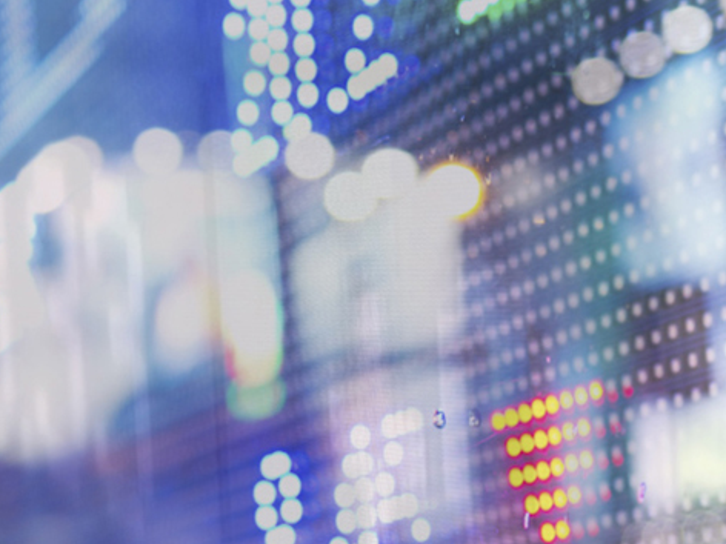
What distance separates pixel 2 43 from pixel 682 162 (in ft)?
2.89

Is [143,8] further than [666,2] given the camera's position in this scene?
Yes

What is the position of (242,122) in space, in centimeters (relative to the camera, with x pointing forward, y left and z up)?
(116, 8, 10)

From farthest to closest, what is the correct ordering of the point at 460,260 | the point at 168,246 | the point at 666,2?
1. the point at 168,246
2. the point at 460,260
3. the point at 666,2

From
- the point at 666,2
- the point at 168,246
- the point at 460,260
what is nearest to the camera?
the point at 666,2

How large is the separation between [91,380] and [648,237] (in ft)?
2.20

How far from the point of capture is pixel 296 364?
1117 millimetres

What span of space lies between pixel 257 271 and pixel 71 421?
0.35m

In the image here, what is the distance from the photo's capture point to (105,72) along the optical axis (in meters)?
1.33

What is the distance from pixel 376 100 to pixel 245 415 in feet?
0.85

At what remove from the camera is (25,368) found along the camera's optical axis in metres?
1.51

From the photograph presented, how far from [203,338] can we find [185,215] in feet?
0.30

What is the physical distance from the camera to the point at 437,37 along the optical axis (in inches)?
38.4

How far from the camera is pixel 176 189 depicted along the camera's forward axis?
4.09 ft

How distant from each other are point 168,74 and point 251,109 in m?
0.12

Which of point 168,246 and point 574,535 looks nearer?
point 574,535

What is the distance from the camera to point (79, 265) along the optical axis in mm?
1402

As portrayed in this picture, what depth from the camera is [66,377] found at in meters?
1.43

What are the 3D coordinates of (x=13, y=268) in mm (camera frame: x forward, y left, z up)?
(1522, 311, 4)

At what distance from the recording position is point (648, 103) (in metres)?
0.83

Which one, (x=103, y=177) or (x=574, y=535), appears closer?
(x=574, y=535)

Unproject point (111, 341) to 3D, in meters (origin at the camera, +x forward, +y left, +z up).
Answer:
(1.36, 0.20, -0.06)

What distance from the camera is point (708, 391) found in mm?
789
